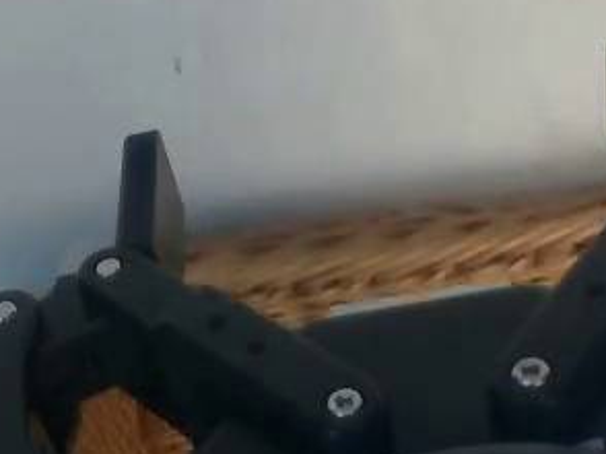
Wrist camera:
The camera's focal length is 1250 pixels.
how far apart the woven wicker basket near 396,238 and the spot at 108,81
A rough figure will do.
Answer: Around 108 mm, point to point.
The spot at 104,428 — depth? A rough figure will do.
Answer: Approximately 458 mm.
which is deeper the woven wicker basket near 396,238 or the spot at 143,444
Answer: The spot at 143,444 is more distant.
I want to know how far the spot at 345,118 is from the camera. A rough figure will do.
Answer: 425 mm or so.
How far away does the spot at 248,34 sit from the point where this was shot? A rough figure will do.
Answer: It's 405 mm away.
